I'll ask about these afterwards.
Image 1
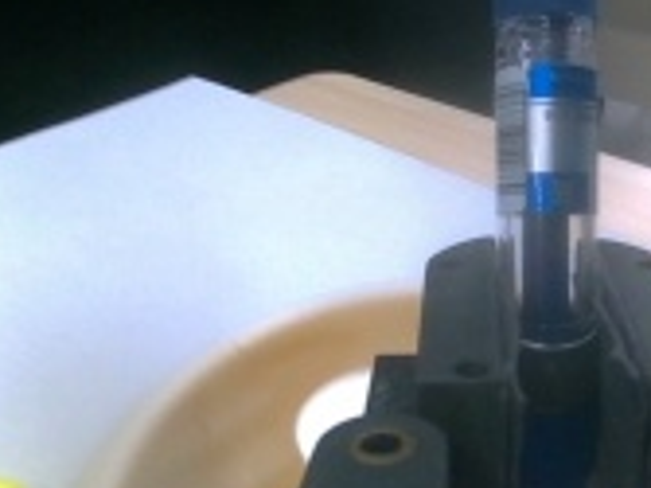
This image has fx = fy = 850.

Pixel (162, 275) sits 34.0 centimeters from the camera.
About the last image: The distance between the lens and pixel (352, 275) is 32.4 centimeters.
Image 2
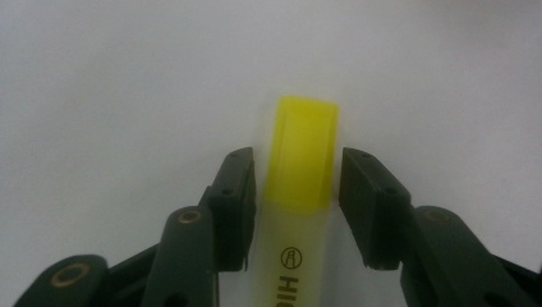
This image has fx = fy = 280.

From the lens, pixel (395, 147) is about 11.6 centimeters away.
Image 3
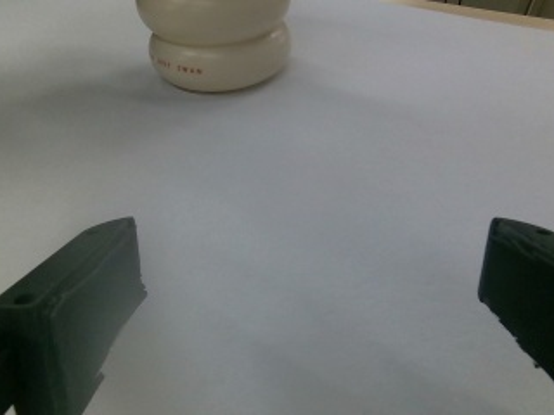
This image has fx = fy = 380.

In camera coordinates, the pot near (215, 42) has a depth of 22.9 centimeters.
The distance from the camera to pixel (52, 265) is 6.8 centimeters.
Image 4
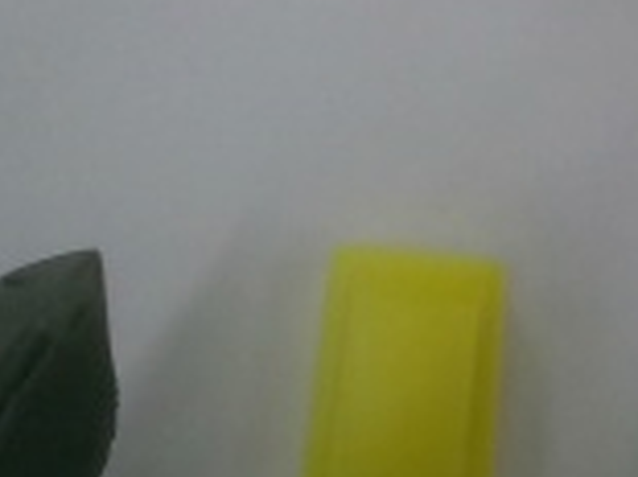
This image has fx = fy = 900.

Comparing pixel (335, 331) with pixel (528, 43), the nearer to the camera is pixel (335, 331).
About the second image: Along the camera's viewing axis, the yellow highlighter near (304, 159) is 10.0 centimeters out.
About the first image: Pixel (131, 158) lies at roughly 44.1 centimeters from the camera.
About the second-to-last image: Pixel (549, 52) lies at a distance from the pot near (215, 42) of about 25.3 centimeters.
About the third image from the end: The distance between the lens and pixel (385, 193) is 6.9 centimeters.
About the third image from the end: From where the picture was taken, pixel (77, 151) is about 10.9 centimeters away.
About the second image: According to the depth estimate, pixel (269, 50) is 11.8 centimeters from the camera.
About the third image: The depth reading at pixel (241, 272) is 15.1 centimeters.
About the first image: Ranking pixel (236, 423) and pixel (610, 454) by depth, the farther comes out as pixel (236, 423).
